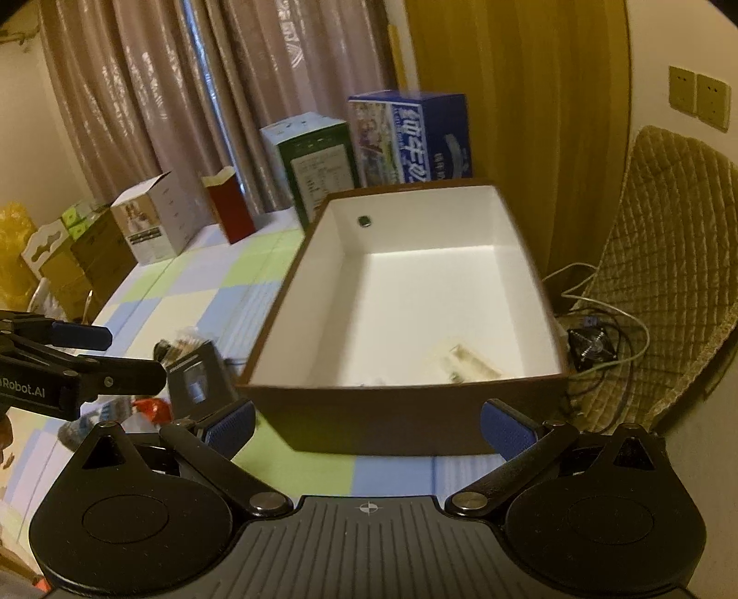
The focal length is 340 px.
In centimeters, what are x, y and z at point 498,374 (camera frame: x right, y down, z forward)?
(12.8, 5.3, 31.9)

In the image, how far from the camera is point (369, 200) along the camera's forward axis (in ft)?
1.602

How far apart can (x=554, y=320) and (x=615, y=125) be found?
68.3 centimetres

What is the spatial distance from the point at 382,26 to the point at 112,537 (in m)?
1.555

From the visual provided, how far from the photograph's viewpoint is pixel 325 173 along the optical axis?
0.551 m

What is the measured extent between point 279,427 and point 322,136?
0.451 m

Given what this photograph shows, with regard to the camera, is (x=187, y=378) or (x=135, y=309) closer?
(x=187, y=378)

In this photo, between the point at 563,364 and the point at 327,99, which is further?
the point at 327,99

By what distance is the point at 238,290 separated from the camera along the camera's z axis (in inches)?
22.28

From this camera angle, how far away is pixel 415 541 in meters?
0.048

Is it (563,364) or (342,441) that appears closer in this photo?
(563,364)

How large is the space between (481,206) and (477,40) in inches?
14.67

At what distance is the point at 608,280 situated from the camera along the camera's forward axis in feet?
2.230

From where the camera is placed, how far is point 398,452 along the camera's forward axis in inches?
11.92

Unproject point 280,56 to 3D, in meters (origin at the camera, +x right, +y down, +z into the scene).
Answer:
(-0.365, -1.110, 1.111)

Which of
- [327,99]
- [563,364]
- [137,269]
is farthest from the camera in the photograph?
[327,99]

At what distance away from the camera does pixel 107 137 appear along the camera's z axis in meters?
1.302

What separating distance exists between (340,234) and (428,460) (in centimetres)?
36.7

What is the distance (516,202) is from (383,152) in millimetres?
332

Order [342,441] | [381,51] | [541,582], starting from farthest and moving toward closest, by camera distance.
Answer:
[381,51], [342,441], [541,582]

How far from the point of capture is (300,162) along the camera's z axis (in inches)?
20.61

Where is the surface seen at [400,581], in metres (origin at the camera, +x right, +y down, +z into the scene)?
(0.005, 0.038, 0.039)

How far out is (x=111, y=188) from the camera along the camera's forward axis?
1.532 metres
